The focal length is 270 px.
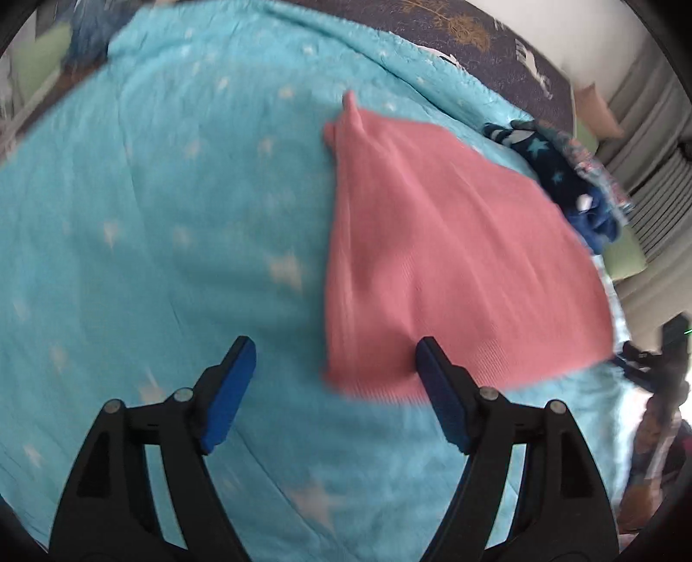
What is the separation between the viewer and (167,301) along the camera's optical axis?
0.445ft

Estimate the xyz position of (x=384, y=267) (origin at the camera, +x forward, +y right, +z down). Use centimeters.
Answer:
(12.6, 2.4, -0.3)

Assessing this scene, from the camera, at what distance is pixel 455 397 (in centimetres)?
7.2

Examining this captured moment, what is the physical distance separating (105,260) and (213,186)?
4.33 inches

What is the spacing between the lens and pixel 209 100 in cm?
25.7

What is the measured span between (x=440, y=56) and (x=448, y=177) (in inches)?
27.51

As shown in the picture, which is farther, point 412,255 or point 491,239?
point 491,239

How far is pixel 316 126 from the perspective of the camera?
0.734 ft

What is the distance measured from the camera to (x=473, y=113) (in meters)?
0.53

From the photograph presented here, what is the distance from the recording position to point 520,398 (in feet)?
0.40

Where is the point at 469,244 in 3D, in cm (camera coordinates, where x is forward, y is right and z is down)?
(15.8, 8.9, -1.9)

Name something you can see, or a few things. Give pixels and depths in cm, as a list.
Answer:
- pink knit garment [450, 259]: 14.0 cm
- turquoise star-print blanket [164, 207]: 17.9 cm

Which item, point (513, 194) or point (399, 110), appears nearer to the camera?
point (513, 194)

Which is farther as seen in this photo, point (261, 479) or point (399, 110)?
point (399, 110)

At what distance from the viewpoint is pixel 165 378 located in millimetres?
112

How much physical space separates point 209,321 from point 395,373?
0.10 m

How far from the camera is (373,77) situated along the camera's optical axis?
46.9 cm

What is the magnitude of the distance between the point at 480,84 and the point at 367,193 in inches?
31.31
